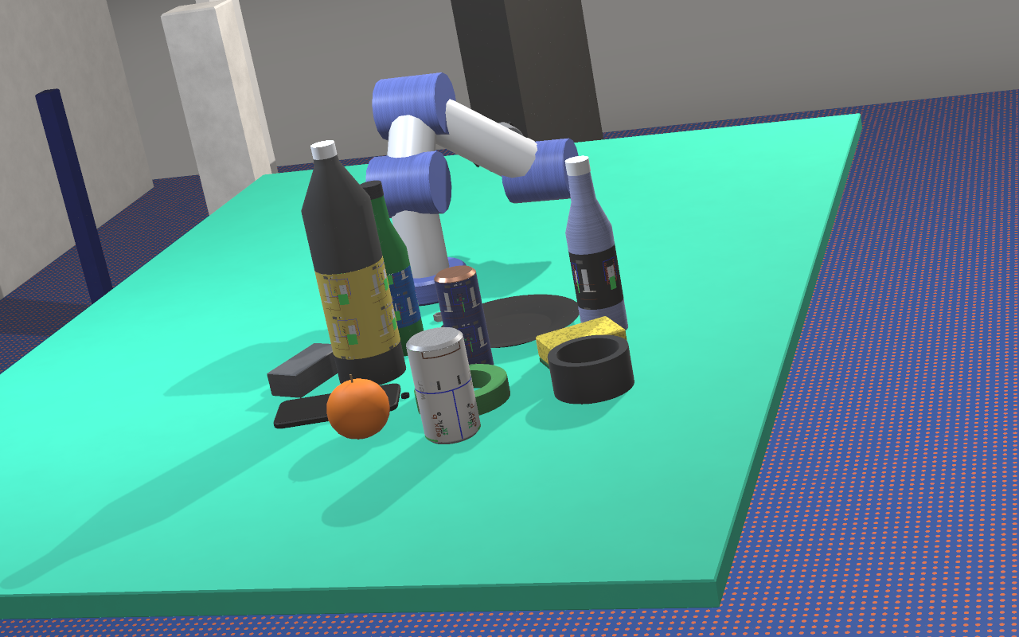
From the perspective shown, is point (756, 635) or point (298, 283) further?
point (756, 635)

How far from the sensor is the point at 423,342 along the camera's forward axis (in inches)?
77.09

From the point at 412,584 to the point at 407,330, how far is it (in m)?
0.641

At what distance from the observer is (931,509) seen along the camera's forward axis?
3466mm

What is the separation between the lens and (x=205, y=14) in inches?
135.11

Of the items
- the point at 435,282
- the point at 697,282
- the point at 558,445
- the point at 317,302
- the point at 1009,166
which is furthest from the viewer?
the point at 1009,166

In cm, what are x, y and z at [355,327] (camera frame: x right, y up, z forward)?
(-19.4, -1.2, 217.2)

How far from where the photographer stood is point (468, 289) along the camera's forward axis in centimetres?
212.9

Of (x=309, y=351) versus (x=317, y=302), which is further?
(x=317, y=302)

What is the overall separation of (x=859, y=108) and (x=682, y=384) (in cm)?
465.4

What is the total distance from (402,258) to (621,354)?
1.225 feet

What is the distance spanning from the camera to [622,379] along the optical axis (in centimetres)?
202.8

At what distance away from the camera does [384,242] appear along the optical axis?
2238 mm

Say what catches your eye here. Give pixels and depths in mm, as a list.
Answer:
- block (303, 372): 2207 mm

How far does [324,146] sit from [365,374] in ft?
0.968

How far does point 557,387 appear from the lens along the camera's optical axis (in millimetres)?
2042

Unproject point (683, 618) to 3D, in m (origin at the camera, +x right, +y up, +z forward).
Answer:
(0.326, -0.562, 3.239)

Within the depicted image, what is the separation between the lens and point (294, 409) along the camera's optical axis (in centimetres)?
215.0
